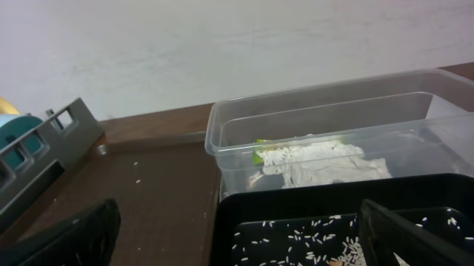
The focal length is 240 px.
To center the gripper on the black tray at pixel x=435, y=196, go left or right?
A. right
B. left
A
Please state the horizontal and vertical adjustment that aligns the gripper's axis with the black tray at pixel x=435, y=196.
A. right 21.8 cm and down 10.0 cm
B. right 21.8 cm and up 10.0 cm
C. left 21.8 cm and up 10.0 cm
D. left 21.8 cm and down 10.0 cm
A
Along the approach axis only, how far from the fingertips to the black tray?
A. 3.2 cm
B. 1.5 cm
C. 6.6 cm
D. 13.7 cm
D
